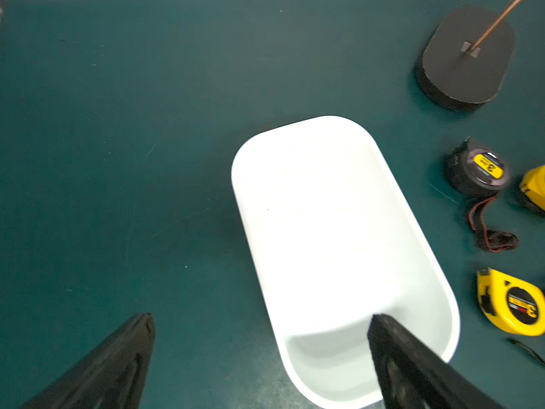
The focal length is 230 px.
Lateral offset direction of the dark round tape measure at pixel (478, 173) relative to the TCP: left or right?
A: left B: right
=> B
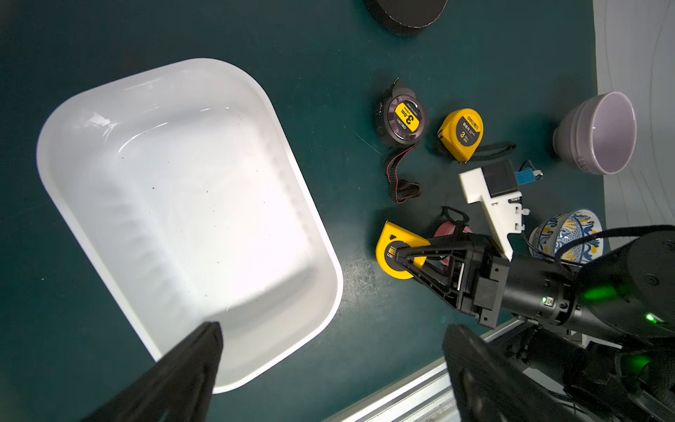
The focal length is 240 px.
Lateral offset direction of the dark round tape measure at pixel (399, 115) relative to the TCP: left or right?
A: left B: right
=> B
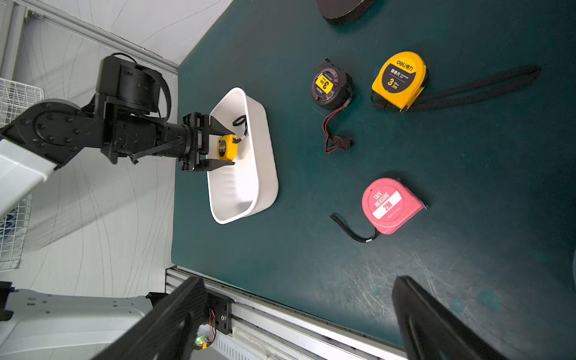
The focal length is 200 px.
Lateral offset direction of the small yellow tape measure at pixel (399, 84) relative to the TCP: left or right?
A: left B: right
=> B
